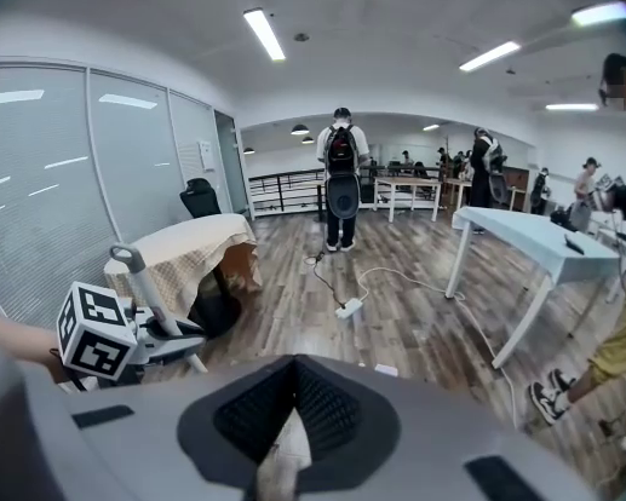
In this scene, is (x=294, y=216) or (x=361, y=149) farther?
(x=294, y=216)

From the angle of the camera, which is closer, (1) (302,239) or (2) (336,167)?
(2) (336,167)

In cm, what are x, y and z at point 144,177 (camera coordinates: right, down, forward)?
(-161.6, -75.6, 130.9)

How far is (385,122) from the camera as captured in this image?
4.147m

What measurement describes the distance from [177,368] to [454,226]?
7.287 ft

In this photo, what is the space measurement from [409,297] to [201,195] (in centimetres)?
220.1

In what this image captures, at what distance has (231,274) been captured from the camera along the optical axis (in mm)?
1669

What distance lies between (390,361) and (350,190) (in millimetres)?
1645

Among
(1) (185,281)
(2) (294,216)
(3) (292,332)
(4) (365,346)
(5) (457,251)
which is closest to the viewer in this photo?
(1) (185,281)

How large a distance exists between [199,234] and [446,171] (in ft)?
17.200

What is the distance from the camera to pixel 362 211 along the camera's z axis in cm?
413.9

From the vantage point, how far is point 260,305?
58.79 inches

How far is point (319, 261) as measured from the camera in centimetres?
212.0

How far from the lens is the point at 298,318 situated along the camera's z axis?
1324 mm

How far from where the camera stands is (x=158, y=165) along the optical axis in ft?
4.799

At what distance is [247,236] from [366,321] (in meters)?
1.010

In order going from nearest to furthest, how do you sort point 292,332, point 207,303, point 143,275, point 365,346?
point 143,275 → point 365,346 → point 292,332 → point 207,303

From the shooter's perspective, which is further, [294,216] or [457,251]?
[294,216]

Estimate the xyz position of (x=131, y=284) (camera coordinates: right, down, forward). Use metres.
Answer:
(-0.850, 0.149, 0.612)

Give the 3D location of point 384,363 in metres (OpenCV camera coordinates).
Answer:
(0.431, 0.653, 0.927)

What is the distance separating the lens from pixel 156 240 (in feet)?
3.350

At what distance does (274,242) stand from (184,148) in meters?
1.840

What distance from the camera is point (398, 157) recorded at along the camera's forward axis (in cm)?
454.2
